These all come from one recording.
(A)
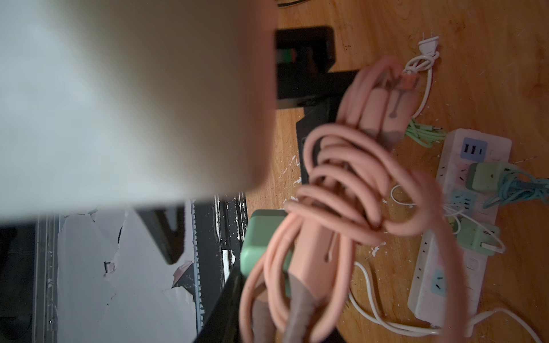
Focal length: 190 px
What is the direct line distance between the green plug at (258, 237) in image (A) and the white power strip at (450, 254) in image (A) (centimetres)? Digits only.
7.0
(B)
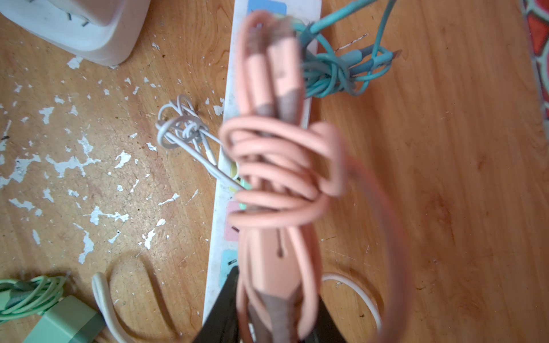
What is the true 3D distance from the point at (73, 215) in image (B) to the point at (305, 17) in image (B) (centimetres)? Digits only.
28.6
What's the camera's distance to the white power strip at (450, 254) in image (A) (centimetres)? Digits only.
5.7
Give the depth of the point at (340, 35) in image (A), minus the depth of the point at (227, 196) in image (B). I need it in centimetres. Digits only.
24.2
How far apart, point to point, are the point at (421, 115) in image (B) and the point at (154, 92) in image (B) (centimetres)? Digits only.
29.0
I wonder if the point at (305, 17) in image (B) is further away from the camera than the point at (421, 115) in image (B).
No.
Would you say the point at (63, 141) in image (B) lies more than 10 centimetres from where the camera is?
Yes.
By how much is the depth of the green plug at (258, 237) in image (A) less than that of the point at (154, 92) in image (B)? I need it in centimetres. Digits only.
9.9
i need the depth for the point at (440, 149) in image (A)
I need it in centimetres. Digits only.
35.5
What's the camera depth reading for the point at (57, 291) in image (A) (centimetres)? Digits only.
47.7
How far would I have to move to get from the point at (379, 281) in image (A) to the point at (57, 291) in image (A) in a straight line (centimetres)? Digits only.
74.4
